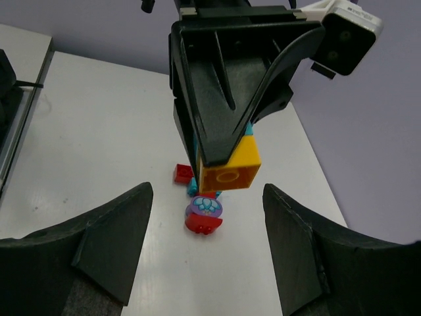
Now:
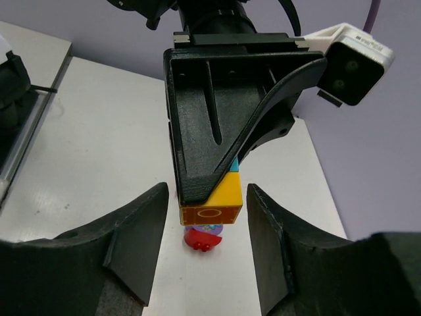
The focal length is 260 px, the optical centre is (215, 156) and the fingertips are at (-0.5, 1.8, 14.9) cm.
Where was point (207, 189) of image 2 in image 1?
[227, 150]
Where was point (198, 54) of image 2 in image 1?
[206, 25]
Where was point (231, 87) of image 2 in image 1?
[237, 58]
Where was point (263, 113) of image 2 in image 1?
[270, 80]
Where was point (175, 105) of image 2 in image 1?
[189, 74]
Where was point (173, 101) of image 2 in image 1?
[187, 70]
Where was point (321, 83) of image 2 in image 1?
[317, 55]
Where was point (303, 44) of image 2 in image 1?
[301, 15]
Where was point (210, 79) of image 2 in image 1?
[219, 49]
